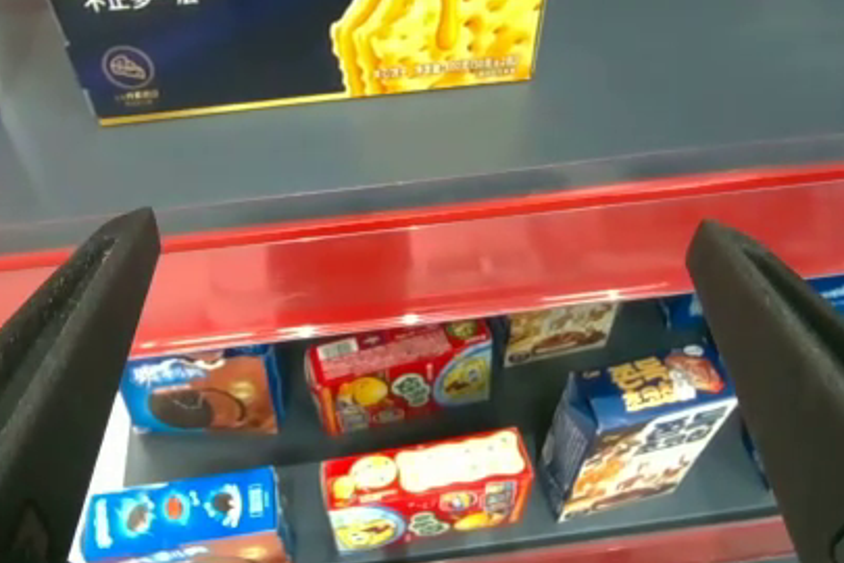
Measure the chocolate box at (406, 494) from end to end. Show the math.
True size ≈ 14.1 cm
Edge pixels: (327, 509), (533, 472)
Apparent size = sqrt((533 - 327)^2 + (509 - 472)^2) = 209 px
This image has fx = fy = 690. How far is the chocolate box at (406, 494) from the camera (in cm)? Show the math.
Distance = focal length * true size / apparent size = 690 * 14.1 / 209 = 46.6 cm
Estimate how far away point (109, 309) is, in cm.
10.2
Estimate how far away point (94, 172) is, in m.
0.22
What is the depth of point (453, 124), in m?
0.23
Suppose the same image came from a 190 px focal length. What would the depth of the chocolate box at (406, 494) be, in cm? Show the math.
Distance = focal length * true size / apparent size = 190 * 14.1 / 209 = 12.8 cm
